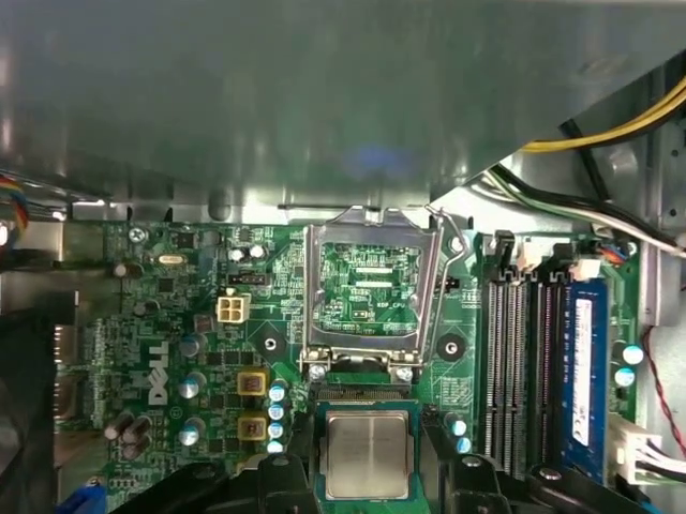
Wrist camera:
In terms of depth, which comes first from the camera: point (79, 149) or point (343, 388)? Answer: Point (79, 149).
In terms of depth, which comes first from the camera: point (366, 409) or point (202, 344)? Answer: Point (366, 409).
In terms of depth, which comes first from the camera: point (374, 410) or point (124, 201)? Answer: Point (374, 410).
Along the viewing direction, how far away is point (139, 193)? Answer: 6.2 inches.
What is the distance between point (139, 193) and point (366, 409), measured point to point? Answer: Straight line: 4.5 inches.
